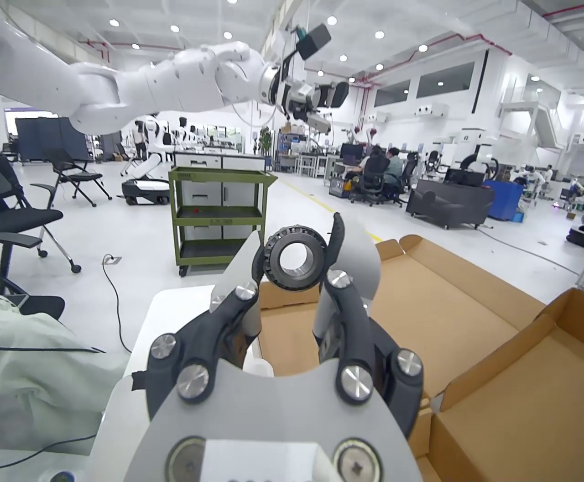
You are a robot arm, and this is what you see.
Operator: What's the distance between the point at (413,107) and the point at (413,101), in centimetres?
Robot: Close to 18.7 cm.
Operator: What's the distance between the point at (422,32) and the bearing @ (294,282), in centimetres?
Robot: Close to 665.7 cm.
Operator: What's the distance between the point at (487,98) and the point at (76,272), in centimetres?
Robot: Close to 734.4 cm.
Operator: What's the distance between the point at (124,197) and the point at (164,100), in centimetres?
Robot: Close to 366.5 cm.
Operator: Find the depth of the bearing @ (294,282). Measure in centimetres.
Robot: About 11.8 cm from the camera.
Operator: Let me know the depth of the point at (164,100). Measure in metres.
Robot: Around 0.440 m.
